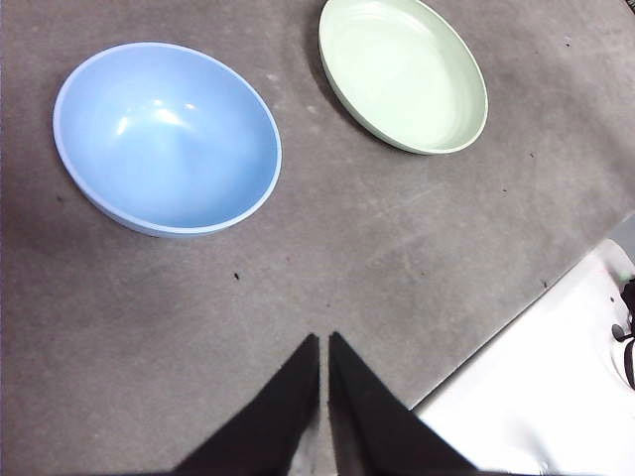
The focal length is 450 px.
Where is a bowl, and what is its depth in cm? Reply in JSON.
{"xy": [167, 137], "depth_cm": 33.1}
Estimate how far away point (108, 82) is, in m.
0.294
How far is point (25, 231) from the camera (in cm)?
27.8
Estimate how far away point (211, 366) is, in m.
0.297
